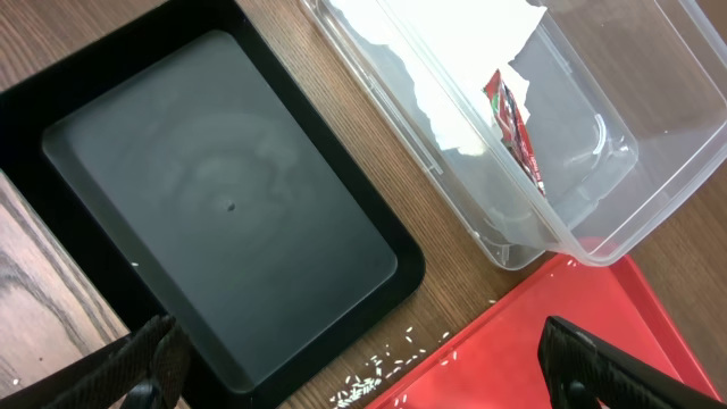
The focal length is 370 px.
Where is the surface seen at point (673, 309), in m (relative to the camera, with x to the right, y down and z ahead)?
(0.303, 0.103, 0.358)

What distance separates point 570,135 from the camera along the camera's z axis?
0.351 meters

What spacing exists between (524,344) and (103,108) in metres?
0.395

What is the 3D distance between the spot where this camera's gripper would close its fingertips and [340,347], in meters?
0.208

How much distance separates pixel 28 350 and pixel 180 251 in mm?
119

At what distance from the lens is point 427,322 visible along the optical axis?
312 mm

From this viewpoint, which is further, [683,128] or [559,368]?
[683,128]

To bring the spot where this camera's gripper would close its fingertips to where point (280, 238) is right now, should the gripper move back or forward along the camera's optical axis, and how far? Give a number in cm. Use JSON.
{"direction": "forward", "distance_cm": 20.0}

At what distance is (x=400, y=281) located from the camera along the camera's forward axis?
0.308 m

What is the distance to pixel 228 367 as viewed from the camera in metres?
0.279

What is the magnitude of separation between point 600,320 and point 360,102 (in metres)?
0.297

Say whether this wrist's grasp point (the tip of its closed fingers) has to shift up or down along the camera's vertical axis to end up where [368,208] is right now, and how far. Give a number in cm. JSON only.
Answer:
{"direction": "up", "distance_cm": 3.1}

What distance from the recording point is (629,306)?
1.135 feet

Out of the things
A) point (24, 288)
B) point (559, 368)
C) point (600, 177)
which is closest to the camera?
point (559, 368)

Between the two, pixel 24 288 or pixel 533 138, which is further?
pixel 533 138

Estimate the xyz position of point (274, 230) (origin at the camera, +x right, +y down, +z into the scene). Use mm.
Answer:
(-72, 20, 295)

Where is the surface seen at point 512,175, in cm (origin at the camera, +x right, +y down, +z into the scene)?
(9.0, -1.8, 22.5)

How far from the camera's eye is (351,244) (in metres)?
0.305

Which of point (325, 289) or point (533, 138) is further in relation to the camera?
point (533, 138)

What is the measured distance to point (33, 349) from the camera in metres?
0.258

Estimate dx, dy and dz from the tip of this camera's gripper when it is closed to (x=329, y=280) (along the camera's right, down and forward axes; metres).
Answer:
(-0.027, 0.027, 0.204)

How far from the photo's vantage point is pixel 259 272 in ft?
0.951

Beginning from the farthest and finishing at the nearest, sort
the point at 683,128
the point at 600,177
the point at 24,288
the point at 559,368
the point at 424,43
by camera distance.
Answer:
the point at 600,177, the point at 683,128, the point at 24,288, the point at 424,43, the point at 559,368

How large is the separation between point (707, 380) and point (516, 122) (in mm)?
309

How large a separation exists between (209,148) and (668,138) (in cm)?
38.0

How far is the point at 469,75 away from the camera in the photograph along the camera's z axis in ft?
1.081

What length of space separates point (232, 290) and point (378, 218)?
0.422 feet
